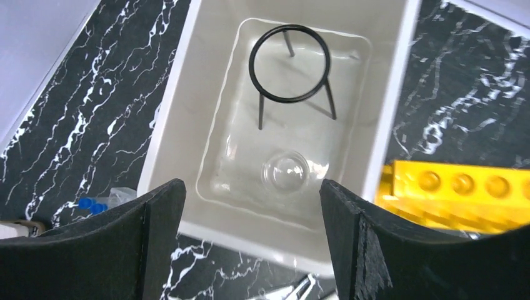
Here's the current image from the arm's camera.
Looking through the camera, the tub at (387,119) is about 23.5 centimeters away.
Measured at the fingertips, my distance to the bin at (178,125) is 16.5 centimeters.
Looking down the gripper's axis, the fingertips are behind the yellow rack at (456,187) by 6.2 centimeters.
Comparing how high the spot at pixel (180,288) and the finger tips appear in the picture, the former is lower.
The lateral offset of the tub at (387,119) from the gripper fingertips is 11.5 centimeters right.
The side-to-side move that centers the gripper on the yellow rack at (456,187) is 20.2 centimeters right.
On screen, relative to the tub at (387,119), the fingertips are lower.
